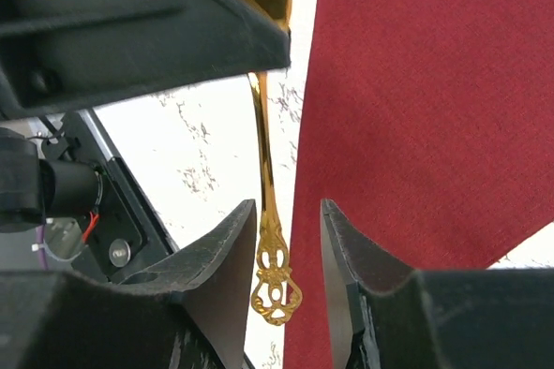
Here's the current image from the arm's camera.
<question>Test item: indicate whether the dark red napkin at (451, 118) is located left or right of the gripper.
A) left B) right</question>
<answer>B</answer>
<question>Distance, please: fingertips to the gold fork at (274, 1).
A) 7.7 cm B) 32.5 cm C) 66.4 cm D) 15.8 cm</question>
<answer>A</answer>
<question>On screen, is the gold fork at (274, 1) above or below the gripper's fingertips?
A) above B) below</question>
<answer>A</answer>
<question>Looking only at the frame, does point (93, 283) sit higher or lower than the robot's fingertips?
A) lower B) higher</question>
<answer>A</answer>
